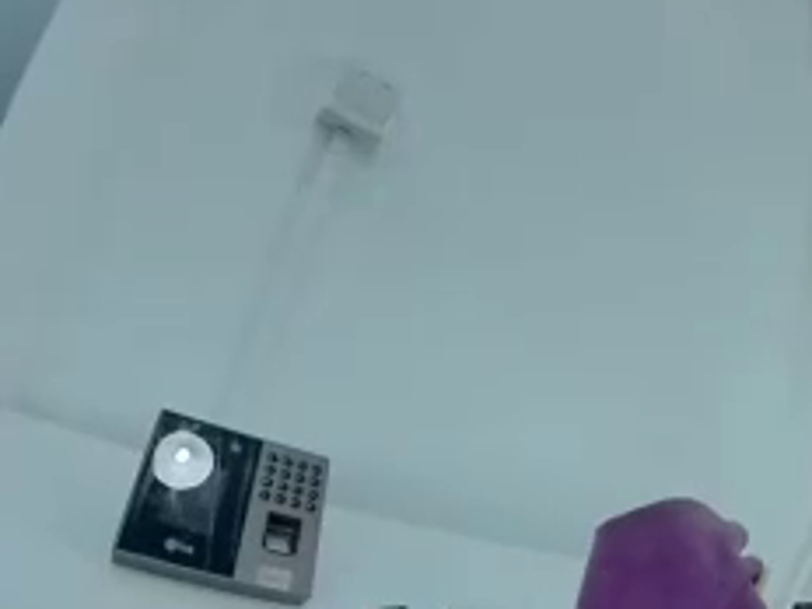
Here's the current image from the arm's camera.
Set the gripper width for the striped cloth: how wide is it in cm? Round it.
Striped cloth not visible
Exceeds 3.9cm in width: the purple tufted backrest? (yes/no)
Not in frame
